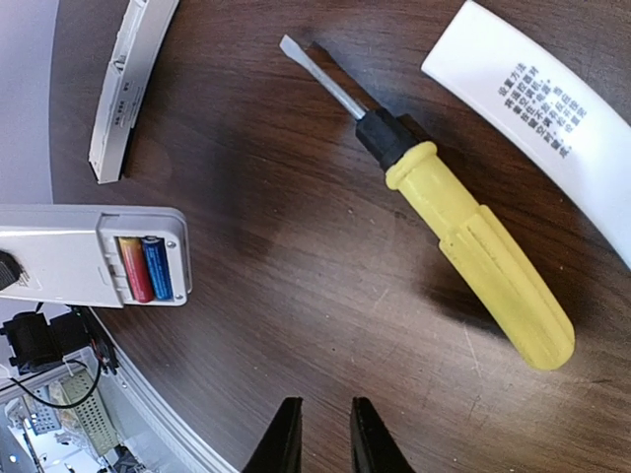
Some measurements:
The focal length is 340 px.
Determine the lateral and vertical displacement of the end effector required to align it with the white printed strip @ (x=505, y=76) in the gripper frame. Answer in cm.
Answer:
5.2cm right, 9.7cm up
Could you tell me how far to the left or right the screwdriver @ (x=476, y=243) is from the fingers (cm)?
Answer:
4.1cm right
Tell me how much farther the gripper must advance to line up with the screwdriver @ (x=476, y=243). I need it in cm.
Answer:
around 1.5cm
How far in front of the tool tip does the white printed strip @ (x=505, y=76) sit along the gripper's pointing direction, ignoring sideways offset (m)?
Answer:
around 0.028m
